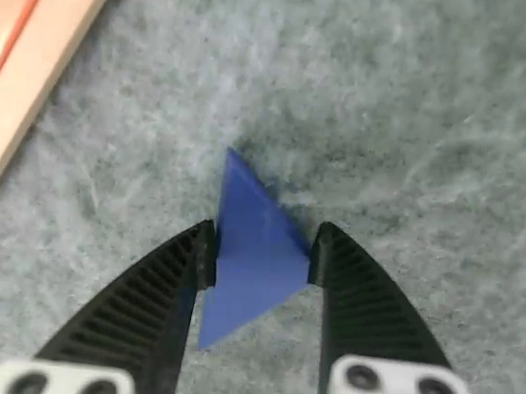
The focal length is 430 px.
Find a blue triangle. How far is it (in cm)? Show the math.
Position in the image: (262, 260)
Endpoints: (220, 249), (308, 263)
Apparent span = √((308 - 220)² + (263 - 249)²) = 89 px
Real span ≈ 2.6 cm
Distance = focal length · real span / apparent span = 430 · 2.6 / 89 = 12.6 cm
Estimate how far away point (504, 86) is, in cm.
11.3
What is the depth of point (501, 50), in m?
0.11
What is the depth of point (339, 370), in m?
0.07
